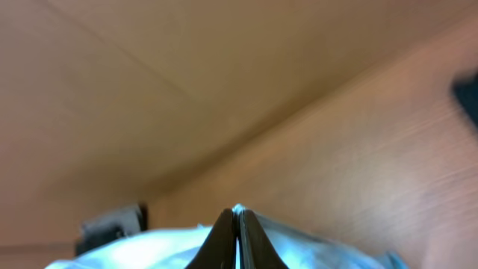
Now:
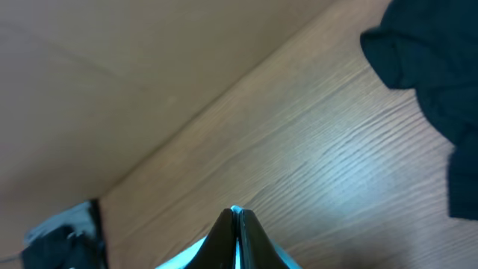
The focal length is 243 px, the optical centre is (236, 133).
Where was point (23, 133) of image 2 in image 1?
[102, 135]
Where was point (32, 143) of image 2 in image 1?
[106, 144]
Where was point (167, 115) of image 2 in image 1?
[227, 134]
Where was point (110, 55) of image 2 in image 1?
[190, 74]
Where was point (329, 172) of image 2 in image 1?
[401, 223]
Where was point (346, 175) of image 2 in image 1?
[422, 230]
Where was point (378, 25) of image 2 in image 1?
[477, 66]
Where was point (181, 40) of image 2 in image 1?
[256, 65]
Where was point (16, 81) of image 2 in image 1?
[108, 90]
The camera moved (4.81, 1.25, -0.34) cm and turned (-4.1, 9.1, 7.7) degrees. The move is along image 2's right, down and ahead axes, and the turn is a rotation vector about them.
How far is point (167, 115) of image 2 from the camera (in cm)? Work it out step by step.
In image 1: (227, 134)
Lens distortion: small
Without the rotation = (227, 134) rotated by (4.1, -9.1, -7.7) degrees = (187, 120)
Parallax in x = 187 - 167 = 20 px
Pixels from centre = 187 - 236 = -49 px
Depth = (focal length * move right - pixels from centre * move ahead) / parallax = (243 * 4.81 - (-49) * (-0.34)) / 20 = (1168.83 - 16.66) / 20 = 1152.17 / 20 = 57.6 cm
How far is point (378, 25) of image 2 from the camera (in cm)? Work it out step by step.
In image 1: (477, 66)
Lens distortion: small
Without the rotation = (477, 66) rotated by (4.1, -9.1, -7.7) degrees = (405, 30)
Parallax in x = 405 - 378 = 27 px
Pixels from centre = 405 - 236 = 169 px
Depth = (focal length * move right - pixels from centre * move ahead) / parallax = (243 * 4.81 - 169 * (-0.34)) / 27 = (1168.83 - (-57.46)) / 27 = 1226.29 / 27 = 45.4 cm
